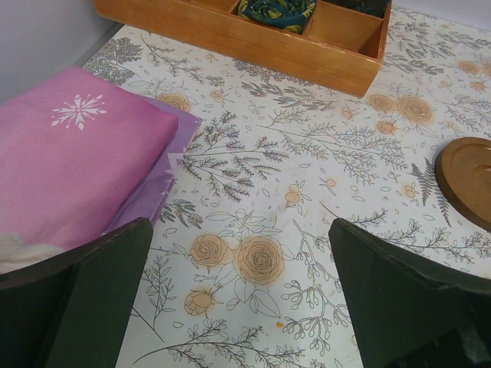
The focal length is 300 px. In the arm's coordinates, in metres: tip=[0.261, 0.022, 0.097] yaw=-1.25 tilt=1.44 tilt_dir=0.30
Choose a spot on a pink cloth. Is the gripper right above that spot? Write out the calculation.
Pink cloth: at (80, 139)
Going straight down, the gripper lands at: (228, 276)
Offset right in the image ≈ -0.113 m
Offset up in the image ≈ 0.082 m
Image right, in the arm's axes = (cos(yaw), sin(yaw)) = (cos(-1.25), sin(-1.25)) = (0.315, -0.949)
Image up, in the arm's axes = (-sin(yaw), cos(yaw)) = (0.949, 0.315)
Move = offset right × image right + offset up × image up = -0.113 × (0.315, -0.949) + 0.082 × (0.949, 0.315) = (0.042, 0.133) m
Goal = tip + move = (0.261, 0.022) + (0.042, 0.133) = (0.303, 0.155) m
Length of the move = √(0.042² + 0.133²) = 0.139 m
Lined up (within 0.02 m)? 0.139 ≥ 0.02, so no
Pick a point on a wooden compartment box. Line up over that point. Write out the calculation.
Wooden compartment box: at (336, 54)
Going straight down, the gripper lands at: (228, 276)
Offset right in the image ≈ 0.104 m
Offset up in the image ≈ 0.222 m
Image right, in the arm's axes = (cos(yaw), sin(yaw)) = (cos(-1.25), sin(-1.25)) = (0.315, -0.949)
Image up, in the arm's axes = (-sin(yaw), cos(yaw)) = (0.949, 0.315)
Move = offset right × image right + offset up × image up = 0.104 × (0.315, -0.949) + 0.222 × (0.949, 0.315) = (0.243, -0.029) m
Goal = tip + move = (0.261, 0.022) + (0.243, -0.029) = (0.504, -0.007) m
Length of the move = √(0.243² + (-0.029)²) = 0.245 m
Lined up to begin with (within 0.02 m)? 0.245 ≥ 0.02, so no
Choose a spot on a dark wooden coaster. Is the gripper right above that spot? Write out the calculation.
Dark wooden coaster: at (462, 165)
Going straight down, the gripper lands at: (228, 276)
Offset right in the image ≈ 0.234 m
Offset up in the image ≈ 0.114 m
Image right, in the arm's axes = (cos(yaw), sin(yaw)) = (cos(-1.25), sin(-1.25)) = (0.315, -0.949)
Image up, in the arm's axes = (-sin(yaw), cos(yaw)) = (0.949, 0.315)
Move = offset right × image right + offset up × image up = 0.234 × (0.315, -0.949) + 0.114 × (0.949, 0.315) = (0.182, -0.186) m
Goal = tip + move = (0.261, 0.022) + (0.182, -0.186) = (0.443, -0.164) m
Length of the move = √(0.182² + (-0.186)²) = 0.260 m
Lined up (within 0.02 m)? 0.260 ≥ 0.02, so no
